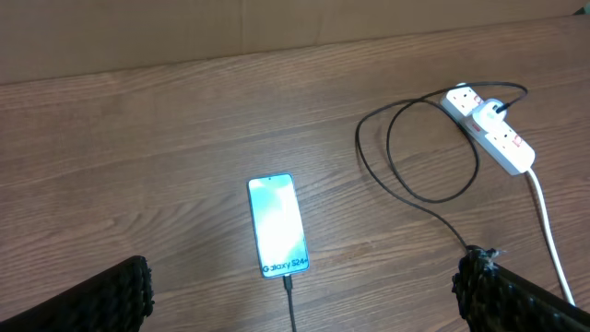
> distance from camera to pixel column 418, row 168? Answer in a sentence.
Seen from the camera, pixel column 418, row 168 lies at a depth of 55.5 centimetres.
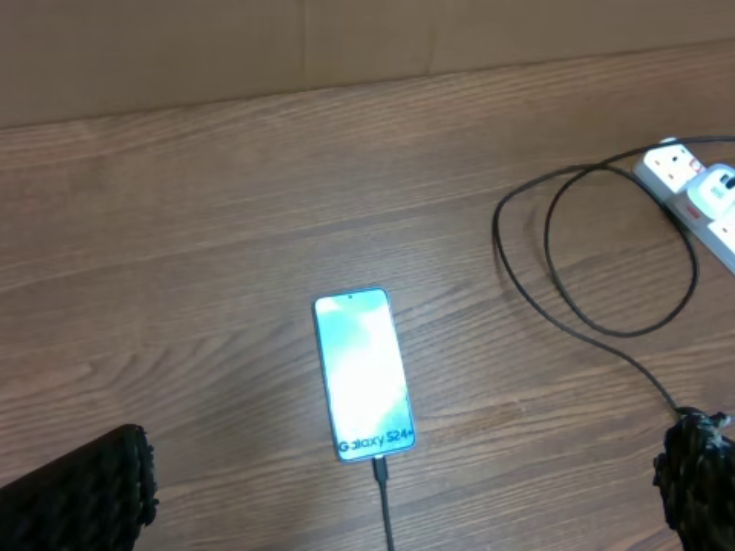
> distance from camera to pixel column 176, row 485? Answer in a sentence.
Seen from the camera, pixel column 176, row 485 lies at a depth of 44.7 centimetres.
